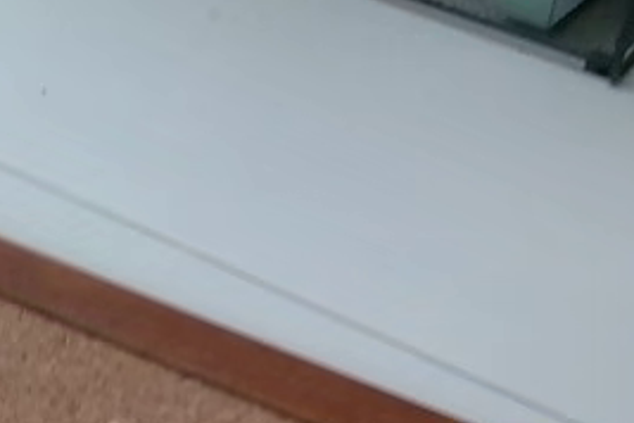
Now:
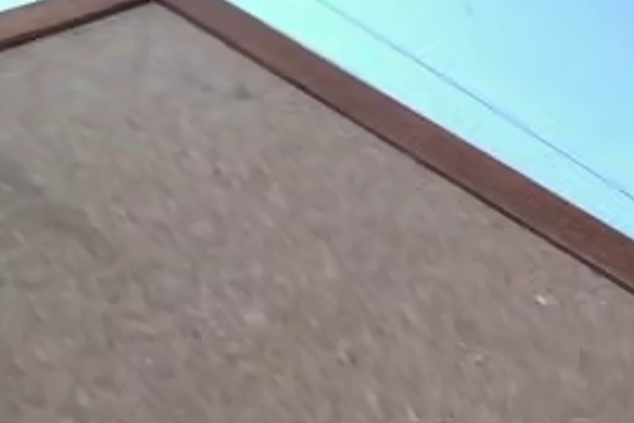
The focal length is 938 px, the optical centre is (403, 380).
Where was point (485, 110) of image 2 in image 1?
[56, 198]
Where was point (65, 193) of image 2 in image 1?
out of view
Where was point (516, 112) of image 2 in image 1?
[94, 194]
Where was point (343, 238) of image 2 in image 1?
out of view
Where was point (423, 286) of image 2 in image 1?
out of view
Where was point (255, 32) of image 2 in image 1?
out of view
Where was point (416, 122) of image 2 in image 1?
out of view
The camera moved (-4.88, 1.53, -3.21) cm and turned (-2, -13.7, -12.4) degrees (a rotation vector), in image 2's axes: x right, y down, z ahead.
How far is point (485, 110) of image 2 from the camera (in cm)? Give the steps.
Match in image 1: (56, 198)
Lens distortion: small
Without the rotation = (56, 198) rotated by (2, 13.7, 12.4) degrees = (339, 130)
Shift in x = 339 - 485 = -146 px
Pixels from centre = 339 - 403 = -64 px
Depth = (focal length * move right - pixels from centre * move ahead) / shift = (938 * (-4.88) - (-64) * (-3.21)) / (-146) = (-4577.44 - 205.44) / (-146) = -4782.88 / (-146) = 32.8 cm
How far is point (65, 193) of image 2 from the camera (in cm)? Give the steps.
Match in image 1: out of view, so can't triangulate
Estimated depth: about 24.8 cm
